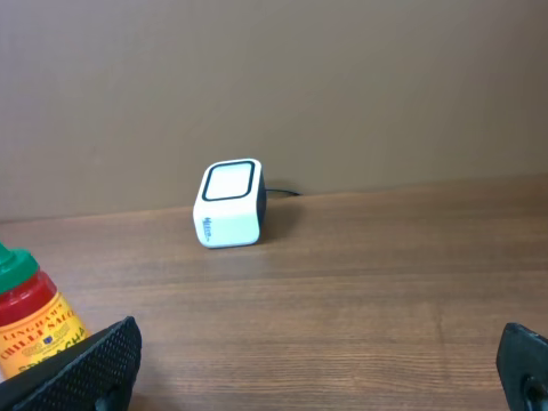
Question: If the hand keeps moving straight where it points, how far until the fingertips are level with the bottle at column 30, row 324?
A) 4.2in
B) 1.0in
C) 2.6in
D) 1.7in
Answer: A

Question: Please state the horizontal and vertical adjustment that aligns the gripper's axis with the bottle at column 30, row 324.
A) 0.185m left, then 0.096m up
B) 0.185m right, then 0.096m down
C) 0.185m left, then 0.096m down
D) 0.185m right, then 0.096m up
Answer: C

